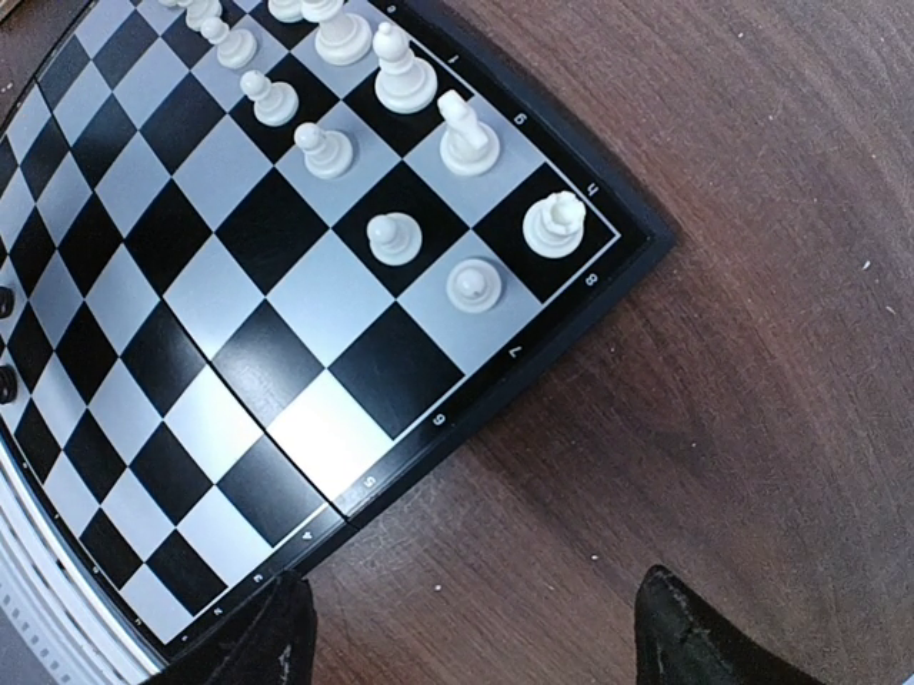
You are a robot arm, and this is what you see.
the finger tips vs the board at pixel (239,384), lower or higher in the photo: lower
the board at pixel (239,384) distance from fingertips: 106 millimetres
